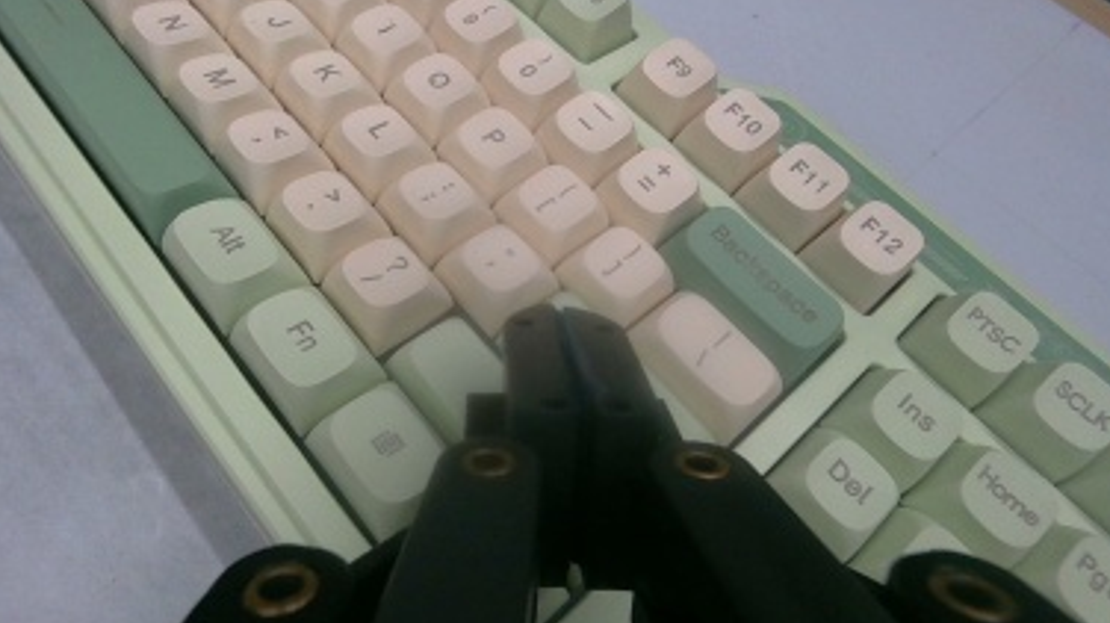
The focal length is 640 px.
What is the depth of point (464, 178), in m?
0.131
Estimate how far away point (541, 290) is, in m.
0.119
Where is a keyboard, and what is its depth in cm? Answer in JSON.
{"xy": [467, 140], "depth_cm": 13.1}
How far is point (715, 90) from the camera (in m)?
0.145
